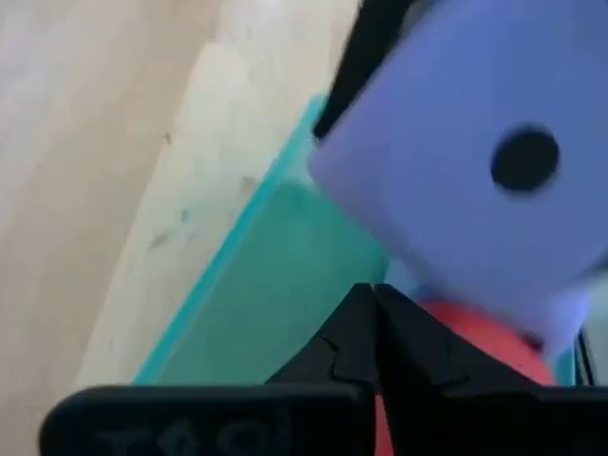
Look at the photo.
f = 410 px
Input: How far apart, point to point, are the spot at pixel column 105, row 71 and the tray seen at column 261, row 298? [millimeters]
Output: 152 millimeters
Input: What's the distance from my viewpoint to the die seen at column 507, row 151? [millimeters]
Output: 97 millimeters
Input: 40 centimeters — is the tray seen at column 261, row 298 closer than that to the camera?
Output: yes
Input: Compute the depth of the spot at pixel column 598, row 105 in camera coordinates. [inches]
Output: 3.6 inches
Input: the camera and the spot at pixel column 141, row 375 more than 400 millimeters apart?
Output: no
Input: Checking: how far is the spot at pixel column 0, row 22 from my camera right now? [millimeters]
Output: 220 millimeters
